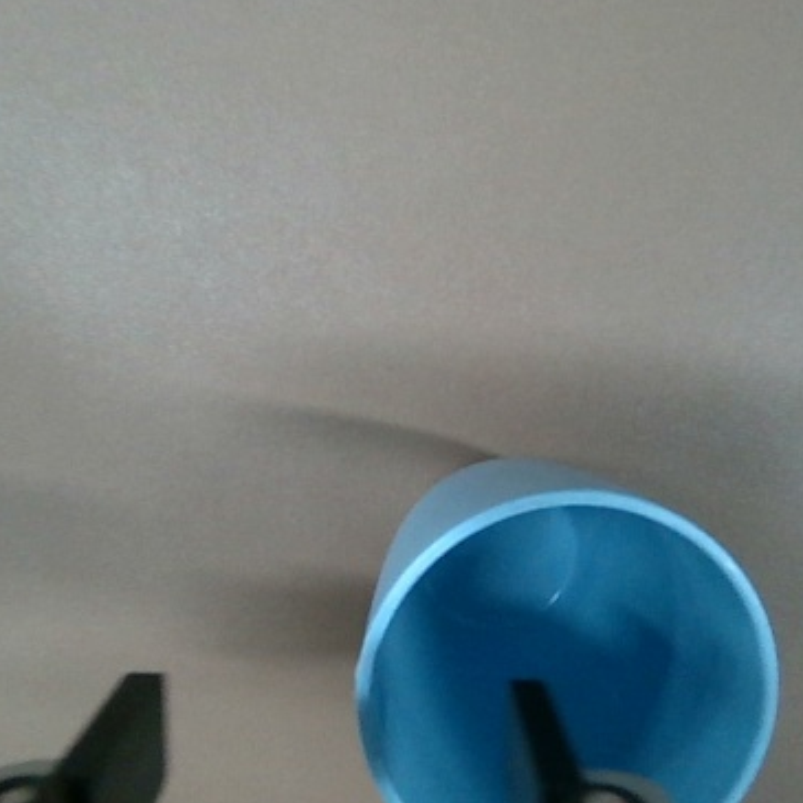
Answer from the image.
Q: Is the cup higher or lower than the gripper's aim point in the wrist camera, and by what distance, in centimeters? Tell me briefly.
A: Should be 0.9 cm up.
Q: how far forward along the gripper's pointing direction is the cup relative to the finger tips
Use centimeters. Tell me briefly.
A: Close to 10.0 cm.
Q: From the wrist camera, does the cup show up left or right of the gripper? Tell me briefly.
A: Pretty sure it's right.
